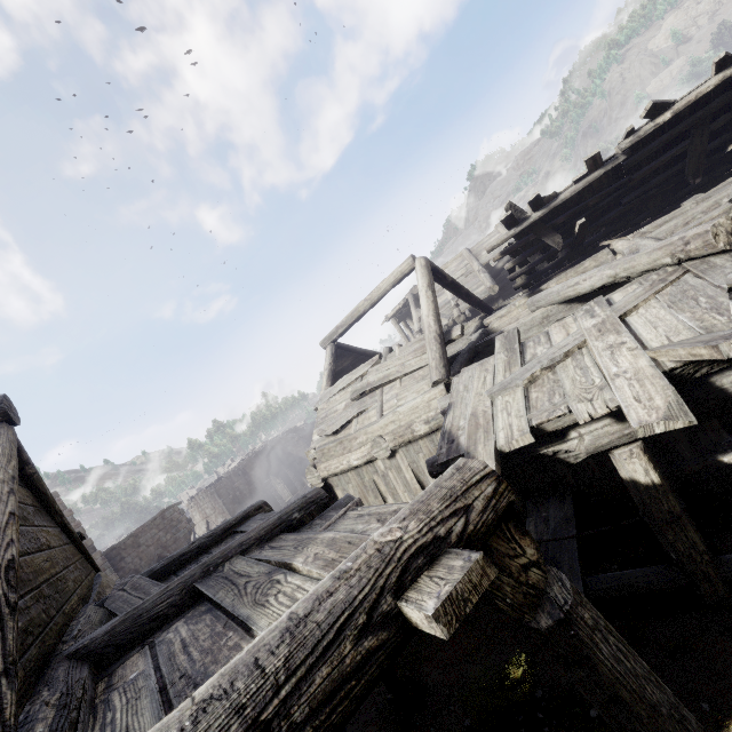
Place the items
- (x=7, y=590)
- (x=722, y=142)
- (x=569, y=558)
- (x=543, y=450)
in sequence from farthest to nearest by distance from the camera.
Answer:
(x=722, y=142) > (x=569, y=558) > (x=543, y=450) > (x=7, y=590)

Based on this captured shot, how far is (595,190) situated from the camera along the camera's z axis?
34.4 feet

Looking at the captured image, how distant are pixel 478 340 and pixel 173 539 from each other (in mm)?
25709

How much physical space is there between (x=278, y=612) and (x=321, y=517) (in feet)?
5.26

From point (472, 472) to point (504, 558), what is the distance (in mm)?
594

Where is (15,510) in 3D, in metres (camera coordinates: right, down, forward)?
(-2.89, 1.19, 3.02)

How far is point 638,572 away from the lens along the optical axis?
507 cm

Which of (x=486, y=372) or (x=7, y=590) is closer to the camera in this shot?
(x=7, y=590)

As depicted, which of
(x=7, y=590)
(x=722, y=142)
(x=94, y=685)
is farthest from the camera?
(x=722, y=142)

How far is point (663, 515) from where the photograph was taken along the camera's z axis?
4.59 meters

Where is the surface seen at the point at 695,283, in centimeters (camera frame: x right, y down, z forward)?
(443, -111, 491)

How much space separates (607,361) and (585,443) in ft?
3.53

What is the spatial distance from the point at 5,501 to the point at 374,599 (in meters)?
3.33

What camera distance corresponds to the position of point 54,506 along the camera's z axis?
5617 mm

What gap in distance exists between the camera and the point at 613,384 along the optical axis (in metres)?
4.21

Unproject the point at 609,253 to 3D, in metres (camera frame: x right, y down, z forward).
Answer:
(7.47, -3.46, 11.24)

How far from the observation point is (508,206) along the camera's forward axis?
10688 millimetres

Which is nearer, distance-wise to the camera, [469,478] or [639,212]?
[469,478]

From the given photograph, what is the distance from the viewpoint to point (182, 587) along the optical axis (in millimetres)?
3016

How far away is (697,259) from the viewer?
5.27 meters

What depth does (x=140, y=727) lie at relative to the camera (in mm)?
1546

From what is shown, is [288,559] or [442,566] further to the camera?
[288,559]

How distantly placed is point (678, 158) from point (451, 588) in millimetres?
13793
